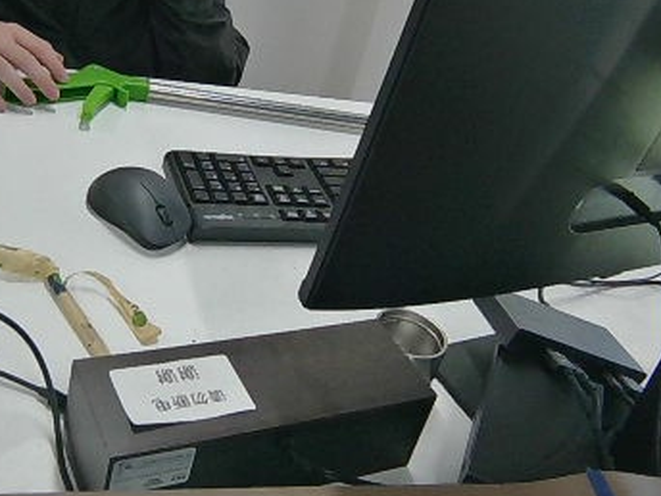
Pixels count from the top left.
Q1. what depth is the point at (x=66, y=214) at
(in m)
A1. 0.769 m

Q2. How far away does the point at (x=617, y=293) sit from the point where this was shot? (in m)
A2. 0.906 m

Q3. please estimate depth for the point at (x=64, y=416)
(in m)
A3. 0.583 m

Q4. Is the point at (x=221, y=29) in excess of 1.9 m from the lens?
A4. no

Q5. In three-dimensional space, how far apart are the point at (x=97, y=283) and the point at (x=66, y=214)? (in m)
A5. 0.100 m

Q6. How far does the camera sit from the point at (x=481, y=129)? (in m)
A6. 0.485 m

